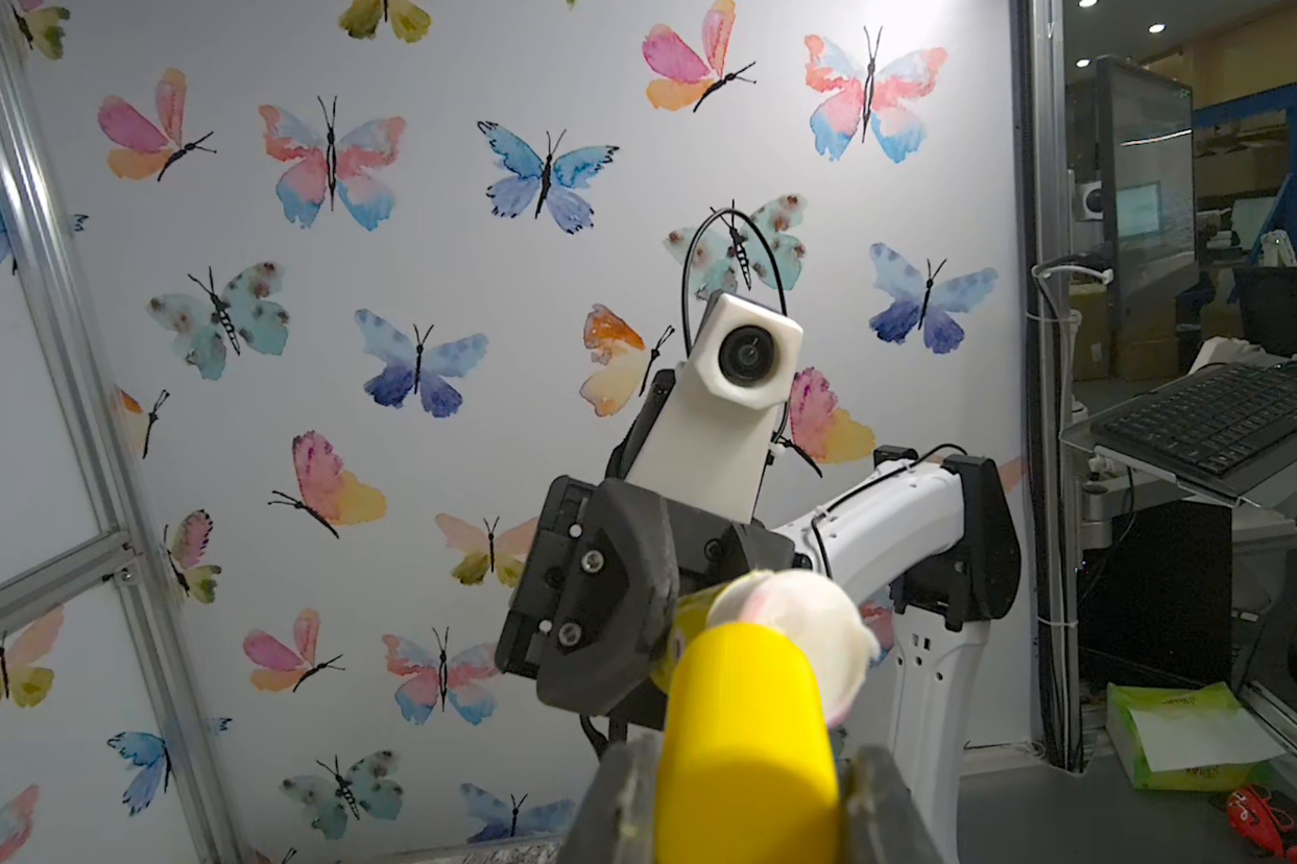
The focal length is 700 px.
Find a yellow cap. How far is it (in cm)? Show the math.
Pixel: (747, 806)
Edge pixels: (659, 770), (834, 770)
Apparent span = 834 - 659 = 175 px
Physical span ~ 2.2 cm
Depth = focal length * physical span / apparent span = 700 * 2.2 / 175 = 8.8 cm
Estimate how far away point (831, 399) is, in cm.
80.7
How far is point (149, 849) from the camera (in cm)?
79.2
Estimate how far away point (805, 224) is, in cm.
76.5
